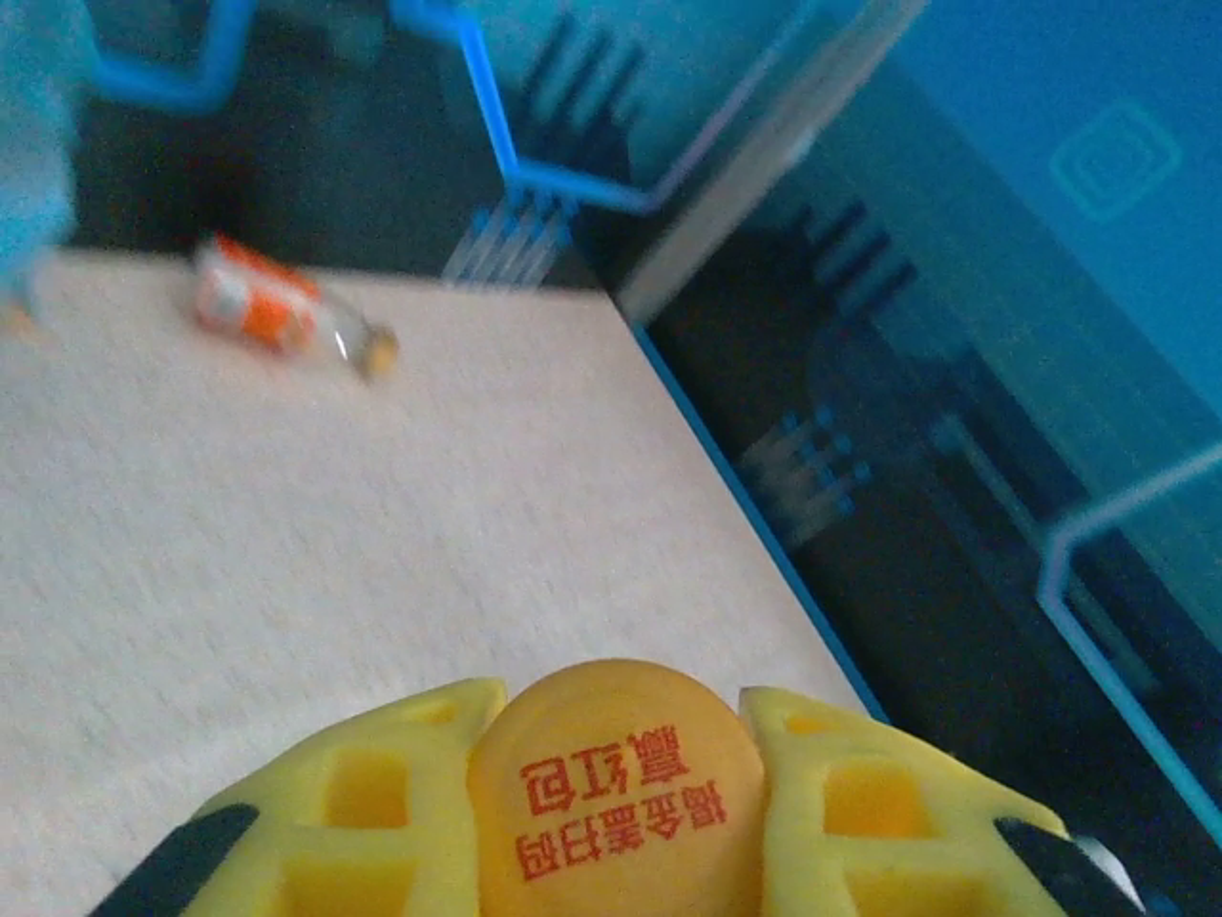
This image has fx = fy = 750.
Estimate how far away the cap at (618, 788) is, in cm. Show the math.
Real size ≈ 2.7 cm
Endpoints: (468, 788), (764, 788)
Apparent size = 764 - 468 = 296 px
Depth = focal length · real size / apparent size = 750 · 2.7 / 296 = 6.8 cm
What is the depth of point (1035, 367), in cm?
67.8
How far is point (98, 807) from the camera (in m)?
0.37
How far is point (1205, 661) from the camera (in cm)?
61.4
